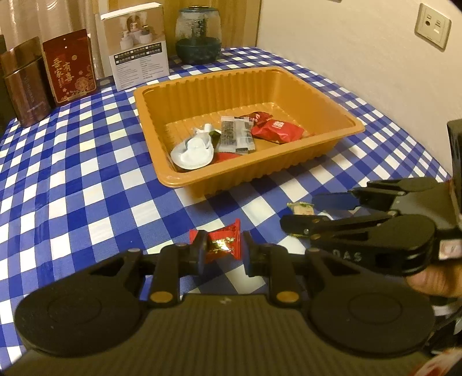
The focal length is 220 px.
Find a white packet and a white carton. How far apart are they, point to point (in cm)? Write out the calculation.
White packet: pixel (193, 150), depth ≈ 22.3 cm
White carton: pixel (138, 46), depth ≈ 37.2 cm
Difference across the image ≈ 30.3 cm
Depth difference = 37.2 - 22.3 = 14.9 cm
Total distance = √(difference across the image² + depth difference²) = √(30.3² + 14.9²) = 33.8 cm
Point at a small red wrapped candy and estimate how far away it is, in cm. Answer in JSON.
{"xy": [220, 244], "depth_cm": 14.8}
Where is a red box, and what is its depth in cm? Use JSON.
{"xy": [70, 69], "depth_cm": 33.4}
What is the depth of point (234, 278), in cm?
18.1
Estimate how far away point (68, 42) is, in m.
0.288
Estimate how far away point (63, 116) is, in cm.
34.7
